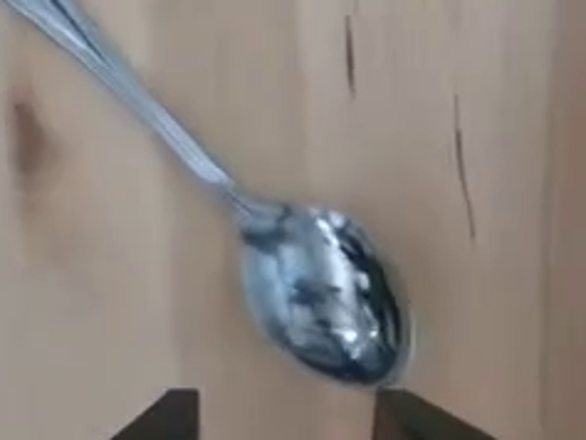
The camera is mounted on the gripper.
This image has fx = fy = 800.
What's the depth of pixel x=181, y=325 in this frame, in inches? Around 9in.
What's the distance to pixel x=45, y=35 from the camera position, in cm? Around 23cm.
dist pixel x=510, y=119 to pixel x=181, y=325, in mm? Around 108mm.
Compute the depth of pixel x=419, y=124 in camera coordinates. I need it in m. Around 0.23m.
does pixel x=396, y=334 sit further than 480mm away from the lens Nope.
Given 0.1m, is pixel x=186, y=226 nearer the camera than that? Nope.
